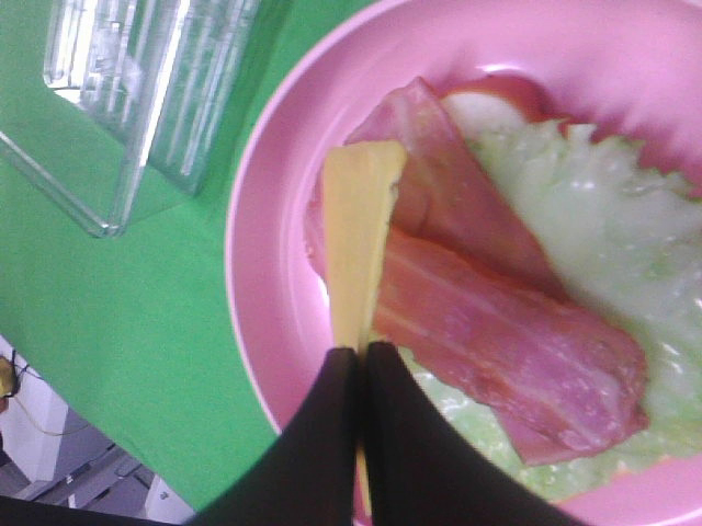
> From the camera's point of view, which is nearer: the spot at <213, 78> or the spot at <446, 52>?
spot at <446, 52>
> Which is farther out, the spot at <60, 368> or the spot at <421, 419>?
spot at <60, 368>
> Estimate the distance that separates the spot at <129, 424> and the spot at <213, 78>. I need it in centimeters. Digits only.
22.9
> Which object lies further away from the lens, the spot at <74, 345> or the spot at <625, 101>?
spot at <74, 345>
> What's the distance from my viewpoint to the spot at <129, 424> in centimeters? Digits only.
34.5
